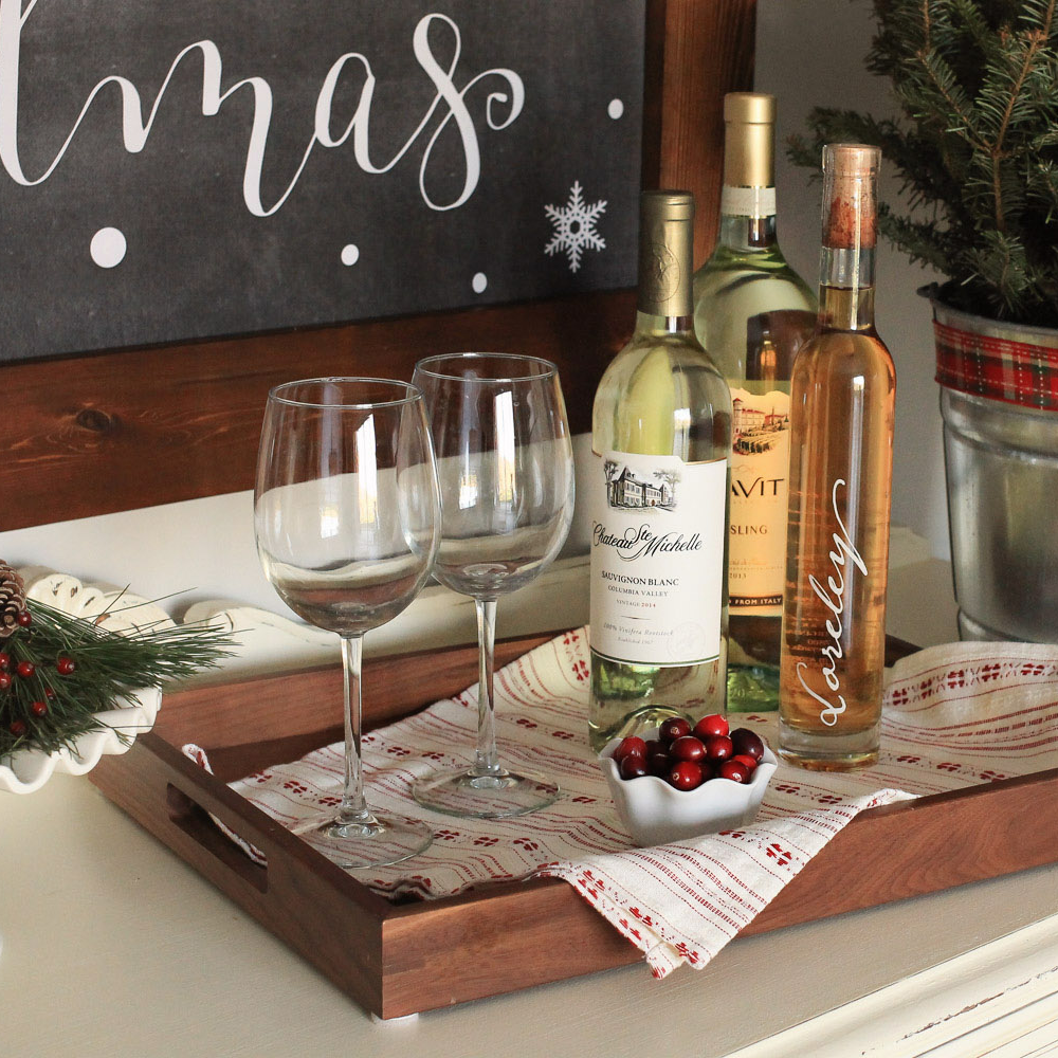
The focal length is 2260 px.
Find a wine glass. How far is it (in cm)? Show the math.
Position in the image: (348, 553)
Edges: (339, 378), (363, 863)
Span in pixels = √((363 − 339)² + (863 − 378)²) = 486 px
Real span ≈ 22.8 cm
Depth = focal length × real span / span in pixels = 2260 × 22.8 / 486 = 106.0 cm
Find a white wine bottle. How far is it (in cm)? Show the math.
Position in the image: (756, 378)
Edges: (751, 92), (756, 706)
Span in pixels = √((756 − 751)² + (706 − 92)²) = 614 px
Real span ≈ 34.8 cm
Depth = focal length × real span / span in pixels = 2260 × 34.8 / 614 = 128.1 cm
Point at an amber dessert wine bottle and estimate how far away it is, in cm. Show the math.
Position in the image: (840, 492)
Edges: (826, 768), (850, 145)
Span in pixels = √((850 − 826)² + (768 − 145)²) = 623 px
Real span ≈ 32.5 cm
Depth = focal length × real span / span in pixels = 2260 × 32.5 / 623 = 117.9 cm
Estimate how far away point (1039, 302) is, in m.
1.273
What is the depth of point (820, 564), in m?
1.180
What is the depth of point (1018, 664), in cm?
124.9
